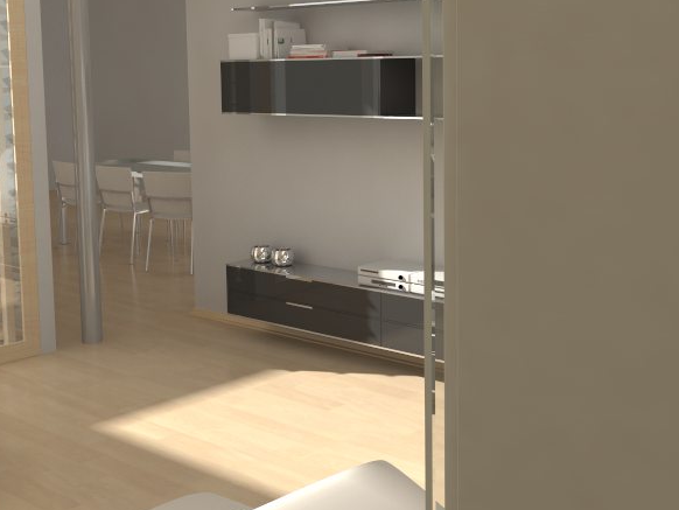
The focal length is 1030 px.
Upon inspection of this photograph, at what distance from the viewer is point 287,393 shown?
5.21 metres

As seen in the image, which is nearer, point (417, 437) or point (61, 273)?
point (417, 437)

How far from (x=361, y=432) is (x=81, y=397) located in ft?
4.86

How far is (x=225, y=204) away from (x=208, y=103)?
655mm

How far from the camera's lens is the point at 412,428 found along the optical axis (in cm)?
470

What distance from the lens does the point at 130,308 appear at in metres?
7.06

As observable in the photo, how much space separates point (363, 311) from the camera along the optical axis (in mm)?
5483

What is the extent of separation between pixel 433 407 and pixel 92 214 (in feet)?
19.2

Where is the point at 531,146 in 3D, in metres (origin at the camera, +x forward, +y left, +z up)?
(0.36, -0.07, 0.04)

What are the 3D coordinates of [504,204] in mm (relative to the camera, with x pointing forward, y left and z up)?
(373, -59, 18)

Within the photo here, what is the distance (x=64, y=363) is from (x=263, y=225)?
4.68ft

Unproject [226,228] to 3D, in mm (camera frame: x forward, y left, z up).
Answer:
(6561, 715, 172)

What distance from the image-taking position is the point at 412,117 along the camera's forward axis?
16.7 ft

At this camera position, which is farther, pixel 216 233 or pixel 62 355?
pixel 216 233

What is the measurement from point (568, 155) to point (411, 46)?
16.9 ft

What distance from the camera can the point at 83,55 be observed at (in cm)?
587

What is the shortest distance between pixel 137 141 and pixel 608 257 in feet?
43.4

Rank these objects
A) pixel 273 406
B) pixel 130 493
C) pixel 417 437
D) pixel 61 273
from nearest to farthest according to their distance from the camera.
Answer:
pixel 130 493, pixel 417 437, pixel 273 406, pixel 61 273

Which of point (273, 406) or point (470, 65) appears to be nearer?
point (470, 65)

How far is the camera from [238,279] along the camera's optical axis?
6.11m

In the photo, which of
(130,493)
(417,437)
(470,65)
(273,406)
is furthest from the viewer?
(273,406)

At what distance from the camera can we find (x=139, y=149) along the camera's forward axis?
13200 millimetres

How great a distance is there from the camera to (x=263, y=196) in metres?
6.30
